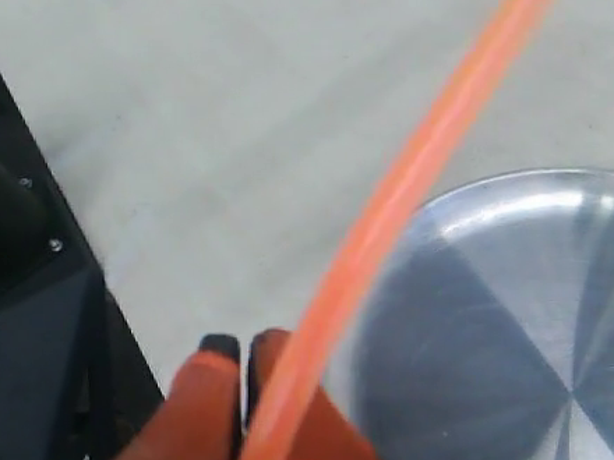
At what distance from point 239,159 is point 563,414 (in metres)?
0.274

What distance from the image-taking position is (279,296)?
44.5cm

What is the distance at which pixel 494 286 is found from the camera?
0.409 meters

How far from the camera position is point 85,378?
0.490 m

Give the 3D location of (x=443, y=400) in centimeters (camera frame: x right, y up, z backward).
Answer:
(7.3, -9.2, -38.5)

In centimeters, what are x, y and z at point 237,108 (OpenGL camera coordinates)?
(-5.5, 9.8, -54.3)

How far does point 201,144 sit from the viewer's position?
1.749 ft

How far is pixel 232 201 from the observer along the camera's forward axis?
1.626 ft

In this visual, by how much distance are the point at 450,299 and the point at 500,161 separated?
4.06 inches

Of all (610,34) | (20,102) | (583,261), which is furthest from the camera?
(20,102)

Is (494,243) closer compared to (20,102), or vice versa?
(494,243)

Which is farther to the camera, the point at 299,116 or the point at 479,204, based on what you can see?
the point at 299,116

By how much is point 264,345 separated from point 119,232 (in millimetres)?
421

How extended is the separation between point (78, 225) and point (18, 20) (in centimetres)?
30.7

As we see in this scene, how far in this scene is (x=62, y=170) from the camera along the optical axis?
560 millimetres

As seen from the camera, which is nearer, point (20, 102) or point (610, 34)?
point (610, 34)

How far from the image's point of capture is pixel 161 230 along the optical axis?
49.9 centimetres

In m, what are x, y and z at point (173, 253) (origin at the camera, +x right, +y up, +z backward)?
(-0.095, -0.017, -0.485)

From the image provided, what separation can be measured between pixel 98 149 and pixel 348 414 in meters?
0.311

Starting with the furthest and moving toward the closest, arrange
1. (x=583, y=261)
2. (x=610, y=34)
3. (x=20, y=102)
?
(x=20, y=102) → (x=610, y=34) → (x=583, y=261)

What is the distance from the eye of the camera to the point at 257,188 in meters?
0.495

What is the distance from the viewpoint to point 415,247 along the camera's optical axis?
0.425 meters

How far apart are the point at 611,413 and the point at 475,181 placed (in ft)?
0.478
